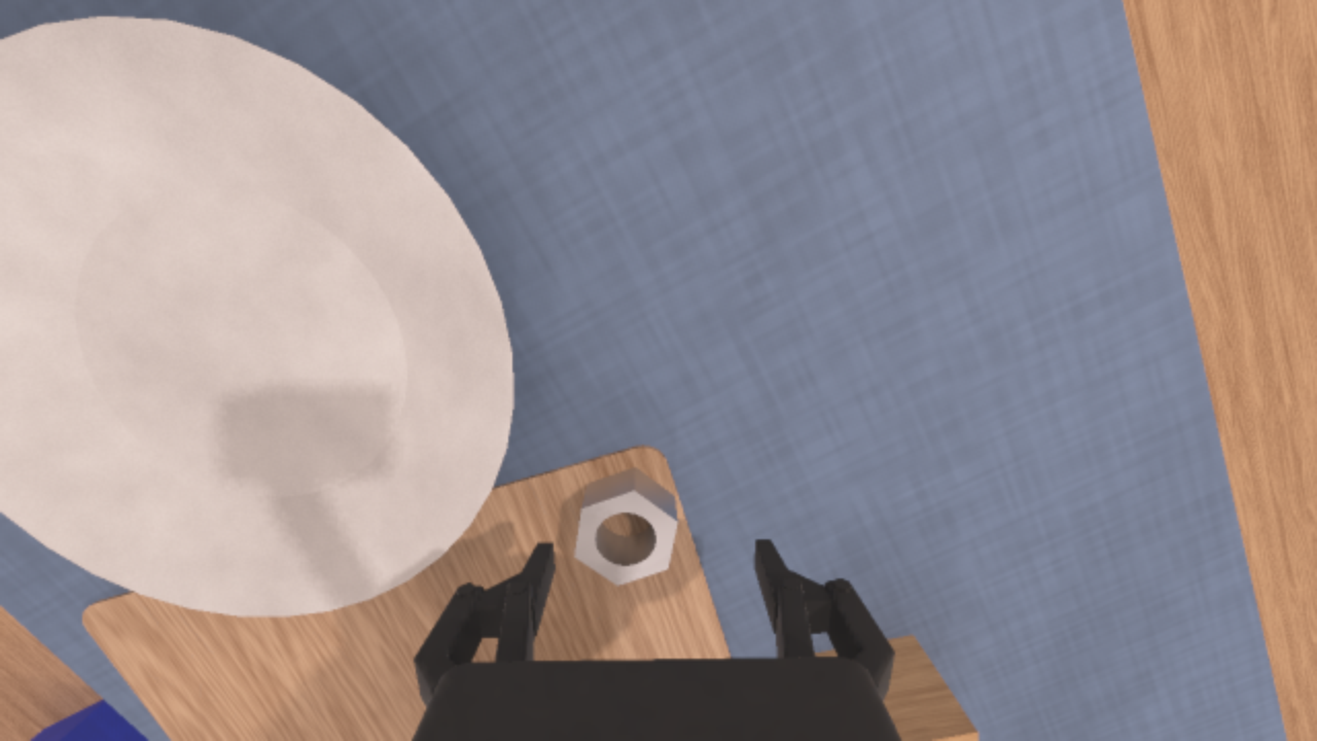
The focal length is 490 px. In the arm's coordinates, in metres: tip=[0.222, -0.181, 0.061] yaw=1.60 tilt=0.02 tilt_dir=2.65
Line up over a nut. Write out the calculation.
Nut: pixel (626, 548)
Spot straight below the gripper: (653, 514)
Gap right in the picture ≈ -0.012 m
Gap up in the picture ≈ -0.023 m
Picture right, in the arm's axes = (cos(yaw), sin(yaw)) = (cos(1.60), sin(1.60)) = (-0.029, 1.000)
Picture up, in the arm's axes = (-sin(yaw), cos(yaw)) = (-1.000, -0.029)
Move = gap right × picture right + gap up × picture up = -0.012 × (-0.029, 1.000) + (-0.023) × (-1.000, -0.029) = (0.023, -0.011) m
Goal = tip + move = (0.222, -0.181) + (0.023, -0.011) = (0.245, -0.192) m
Length of the move = √(0.023² + (-0.011)²) = 0.025 m
Lined up already (within 0.02 m)? 0.025 ≥ 0.02, so no
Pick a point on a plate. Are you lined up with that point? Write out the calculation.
Plate: pixel (233, 326)
Spot straight below the gripper: (653, 514)
Gap right in the picture ≈ -0.159 m
Gap up in the picture ≈ 0.074 m
Picture right, in the arm's axes = (cos(yaw), sin(yaw)) = (cos(1.60), sin(1.60)) = (-0.029, 1.000)
Picture up, in the arm's axes = (-sin(yaw), cos(yaw)) = (-1.000, -0.029)
Move = gap right × picture right + gap up × picture up = -0.159 × (-0.029, 1.000) + 0.074 × (-1.000, -0.029) = (-0.069, -0.161) m
Goal = tip + move = (0.222, -0.181) + (-0.069, -0.161) = (0.153, -0.342) m
Length of the move = √((-0.069)² + (-0.161)²) = 0.175 m
Lined up (within 0.02 m)? 0.175 ≥ 0.02, so no
